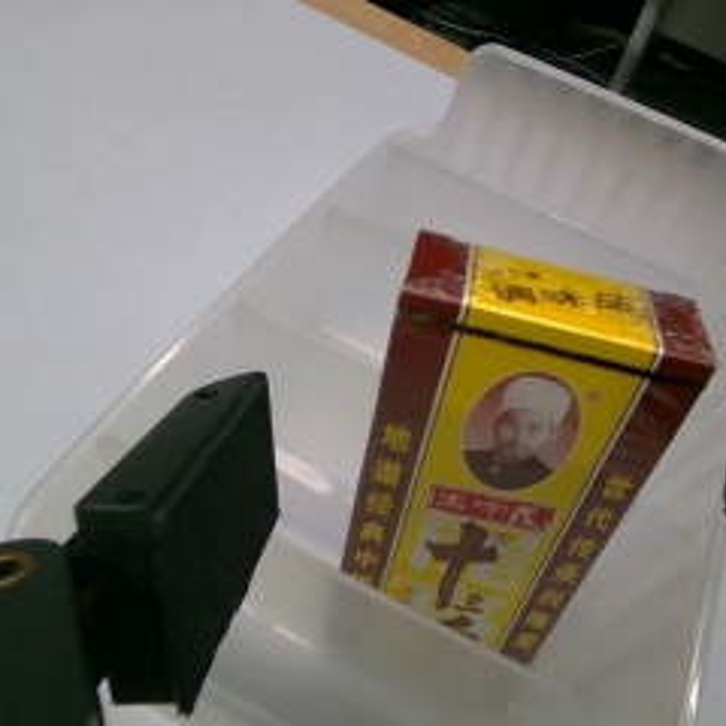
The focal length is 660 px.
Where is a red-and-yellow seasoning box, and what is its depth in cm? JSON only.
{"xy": [552, 361], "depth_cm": 12.0}
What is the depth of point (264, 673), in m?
0.18
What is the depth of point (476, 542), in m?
0.15
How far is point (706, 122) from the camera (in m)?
1.76
